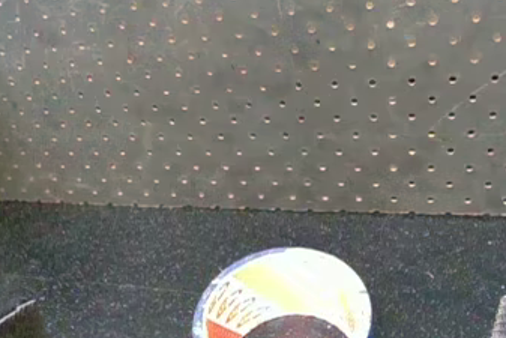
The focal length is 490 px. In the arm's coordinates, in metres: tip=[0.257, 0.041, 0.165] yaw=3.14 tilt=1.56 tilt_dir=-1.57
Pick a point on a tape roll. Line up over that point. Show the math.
Tape roll: pixel (284, 332)
Where the gripper would land: below the image
Error right in the image ≈ -0.015 m
Error up in the image ≈ 0.129 m
Image right, in the arm's axes = (cos(yaw), sin(yaw)) = (cos(3.14), sin(3.14)) = (-1.000, 0.002)
Image up, in the arm's axes = (-sin(yaw), cos(yaw)) = (-0.002, -1.000)
Move = error right × image right + error up × image up = -0.015 × (-1.000, 0.002) + 0.129 × (-0.002, -1.000) = (0.015, -0.129) m
Goal = tip + move = (0.257, 0.041) + (0.015, -0.129) = (0.272, -0.088) m
Length of the move = √(0.015² + (-0.129)²) = 0.130 m
Lined up to begin with (within 0.02 m)? 0.130 ≥ 0.02, so no
